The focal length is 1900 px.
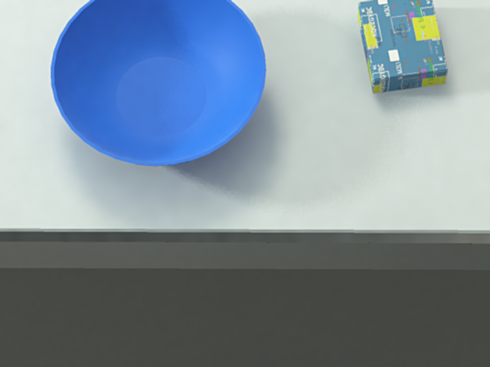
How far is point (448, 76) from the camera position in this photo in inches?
66.63

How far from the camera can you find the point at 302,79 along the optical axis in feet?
5.554

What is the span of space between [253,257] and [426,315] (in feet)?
0.500

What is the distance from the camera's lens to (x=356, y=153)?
1660 millimetres

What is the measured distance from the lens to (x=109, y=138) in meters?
1.651

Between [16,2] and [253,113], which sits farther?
[16,2]

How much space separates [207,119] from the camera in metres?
1.671

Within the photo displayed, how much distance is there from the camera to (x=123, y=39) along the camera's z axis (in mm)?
1697

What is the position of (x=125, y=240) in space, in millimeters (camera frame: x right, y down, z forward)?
(-104, 49, 1649)

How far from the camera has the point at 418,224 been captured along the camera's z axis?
163.0 cm

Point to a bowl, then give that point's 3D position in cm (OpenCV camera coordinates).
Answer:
(158,77), at (-7.7, -9.4, 169.1)

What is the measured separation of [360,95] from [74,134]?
0.255 metres

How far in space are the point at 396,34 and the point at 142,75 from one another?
0.751 feet

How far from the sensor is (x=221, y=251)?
1.323 m

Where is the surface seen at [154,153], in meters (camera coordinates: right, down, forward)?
(-0.079, -0.026, 1.647)

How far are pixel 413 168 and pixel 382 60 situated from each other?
100mm
